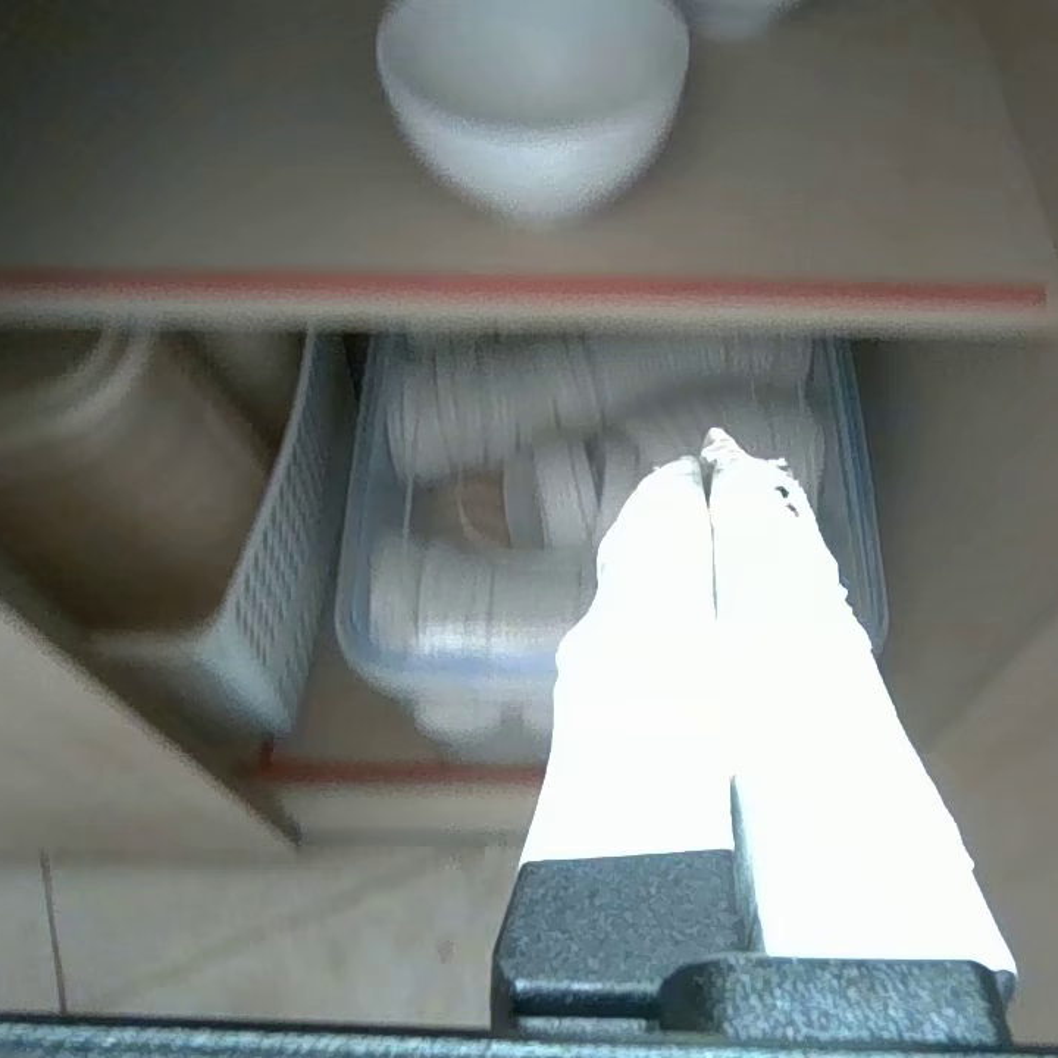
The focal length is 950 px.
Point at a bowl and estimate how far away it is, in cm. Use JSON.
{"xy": [531, 83], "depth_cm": 39.4}
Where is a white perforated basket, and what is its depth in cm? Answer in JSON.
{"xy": [231, 666], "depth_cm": 55.9}
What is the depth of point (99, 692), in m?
0.394
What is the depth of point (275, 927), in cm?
69.6
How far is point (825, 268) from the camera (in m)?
0.376
